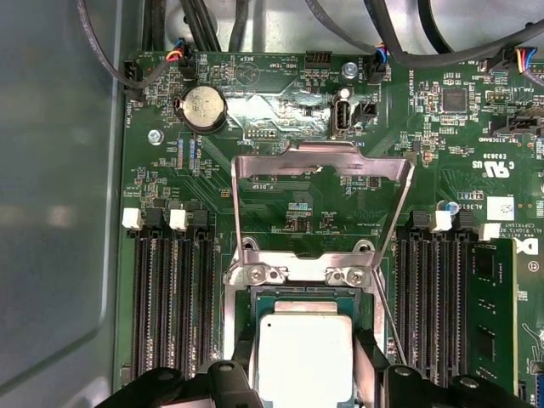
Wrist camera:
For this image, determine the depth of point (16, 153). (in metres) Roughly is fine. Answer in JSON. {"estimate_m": 0.10}
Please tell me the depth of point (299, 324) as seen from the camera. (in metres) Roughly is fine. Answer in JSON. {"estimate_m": 0.15}
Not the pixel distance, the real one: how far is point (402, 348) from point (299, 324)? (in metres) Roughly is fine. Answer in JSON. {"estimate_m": 0.05}
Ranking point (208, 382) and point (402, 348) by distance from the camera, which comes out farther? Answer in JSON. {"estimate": "point (402, 348)"}
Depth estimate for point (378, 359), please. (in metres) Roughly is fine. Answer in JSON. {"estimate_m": 0.12}
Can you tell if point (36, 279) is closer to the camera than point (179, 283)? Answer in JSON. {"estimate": true}
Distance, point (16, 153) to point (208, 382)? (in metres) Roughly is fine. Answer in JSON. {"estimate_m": 0.09}
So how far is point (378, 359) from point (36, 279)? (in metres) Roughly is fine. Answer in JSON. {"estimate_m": 0.12}
